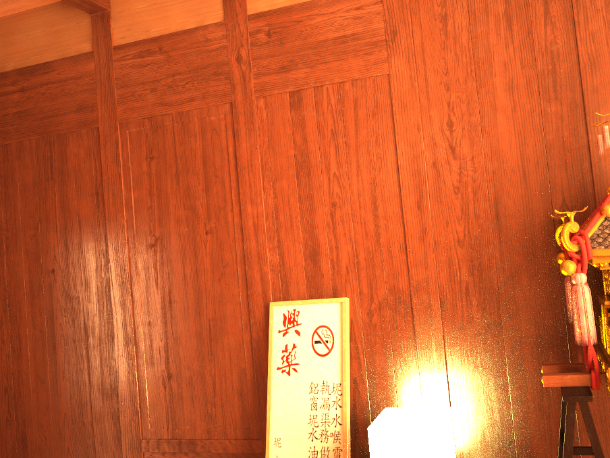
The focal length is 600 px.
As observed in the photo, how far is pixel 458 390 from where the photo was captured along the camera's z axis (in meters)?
2.59

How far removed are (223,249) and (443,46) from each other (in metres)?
1.44

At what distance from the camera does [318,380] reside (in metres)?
2.69

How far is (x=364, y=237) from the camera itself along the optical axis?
2.75 m

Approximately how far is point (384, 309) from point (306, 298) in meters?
0.38

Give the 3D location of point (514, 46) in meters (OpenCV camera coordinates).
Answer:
(0.90, -0.79, 2.51)

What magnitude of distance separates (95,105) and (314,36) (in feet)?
4.23

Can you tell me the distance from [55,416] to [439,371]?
2.14 m

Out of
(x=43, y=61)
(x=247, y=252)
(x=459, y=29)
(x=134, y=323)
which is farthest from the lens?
(x=43, y=61)

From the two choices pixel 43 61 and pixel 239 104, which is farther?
pixel 43 61

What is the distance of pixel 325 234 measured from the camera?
282 cm

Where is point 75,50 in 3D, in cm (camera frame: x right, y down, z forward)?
(-126, -99, 337)

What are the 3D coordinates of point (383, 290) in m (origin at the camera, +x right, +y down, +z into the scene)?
(0.36, 0.28, 2.72)

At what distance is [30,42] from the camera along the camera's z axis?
3483 mm

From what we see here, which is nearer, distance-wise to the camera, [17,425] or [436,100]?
[436,100]

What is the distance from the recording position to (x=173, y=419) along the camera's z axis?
10.2 feet

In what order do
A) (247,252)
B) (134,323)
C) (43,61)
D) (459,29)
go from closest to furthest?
1. (459,29)
2. (247,252)
3. (134,323)
4. (43,61)

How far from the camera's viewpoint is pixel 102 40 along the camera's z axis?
3.29 m

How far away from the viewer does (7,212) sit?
3.53 metres

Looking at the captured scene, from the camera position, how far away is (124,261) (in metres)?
3.22

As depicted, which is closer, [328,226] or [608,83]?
[608,83]

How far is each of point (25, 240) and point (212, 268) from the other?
1197 mm

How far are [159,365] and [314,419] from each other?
0.94m
